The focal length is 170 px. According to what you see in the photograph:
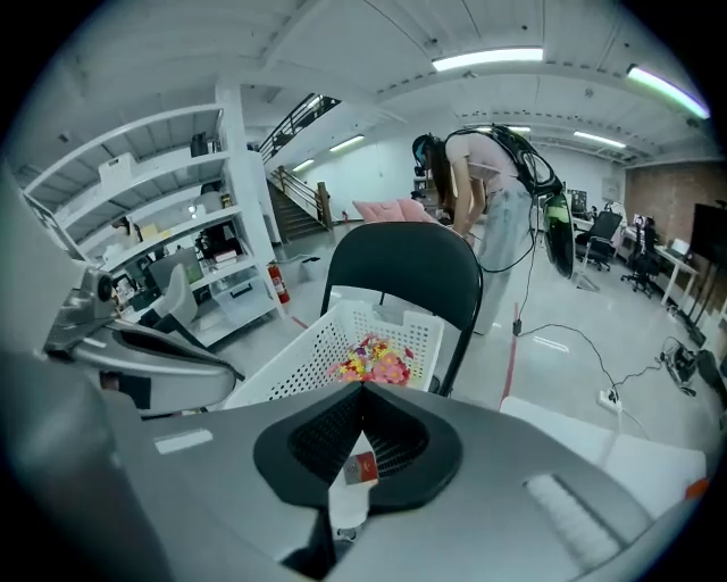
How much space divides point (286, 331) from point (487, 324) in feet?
4.95

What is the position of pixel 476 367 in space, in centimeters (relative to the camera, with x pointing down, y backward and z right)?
(40.7, -83.5, 64.1)

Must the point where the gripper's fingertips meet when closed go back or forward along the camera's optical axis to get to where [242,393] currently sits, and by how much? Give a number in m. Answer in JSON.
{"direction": "forward", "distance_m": 0.119}

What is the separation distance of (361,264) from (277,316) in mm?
1412

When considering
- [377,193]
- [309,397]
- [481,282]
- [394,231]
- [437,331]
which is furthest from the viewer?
[377,193]

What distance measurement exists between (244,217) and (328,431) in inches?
72.69

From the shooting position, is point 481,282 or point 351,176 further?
point 351,176

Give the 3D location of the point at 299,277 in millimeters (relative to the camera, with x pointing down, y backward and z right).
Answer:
(-245, -2201, -864)

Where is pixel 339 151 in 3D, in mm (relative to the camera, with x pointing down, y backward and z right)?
(-4258, -4143, -734)

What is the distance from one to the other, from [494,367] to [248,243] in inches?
86.91

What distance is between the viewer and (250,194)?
1305 mm

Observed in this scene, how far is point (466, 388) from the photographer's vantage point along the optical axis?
0.75 meters

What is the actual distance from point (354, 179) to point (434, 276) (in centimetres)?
523.3

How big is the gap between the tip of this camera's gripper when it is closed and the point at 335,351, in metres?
0.34

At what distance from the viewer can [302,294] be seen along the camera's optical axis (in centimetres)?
187.8

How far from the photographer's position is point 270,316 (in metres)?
1.57

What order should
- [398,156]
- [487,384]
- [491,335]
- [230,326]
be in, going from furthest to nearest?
[398,156] > [230,326] > [491,335] > [487,384]

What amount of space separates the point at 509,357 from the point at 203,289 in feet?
9.11

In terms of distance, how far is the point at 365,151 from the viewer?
3790mm

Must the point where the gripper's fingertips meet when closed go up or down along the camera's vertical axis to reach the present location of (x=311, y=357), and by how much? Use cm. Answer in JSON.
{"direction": "down", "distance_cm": 8.3}

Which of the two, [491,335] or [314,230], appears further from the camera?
[314,230]

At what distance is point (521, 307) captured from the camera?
1.17 meters

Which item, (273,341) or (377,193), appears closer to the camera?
(273,341)

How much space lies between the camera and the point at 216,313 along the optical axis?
1308mm

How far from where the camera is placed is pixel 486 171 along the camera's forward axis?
0.62m

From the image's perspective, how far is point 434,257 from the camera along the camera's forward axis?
0.34m

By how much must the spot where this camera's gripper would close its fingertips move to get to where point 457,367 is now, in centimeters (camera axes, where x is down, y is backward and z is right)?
(9.0, -19.7, 19.3)
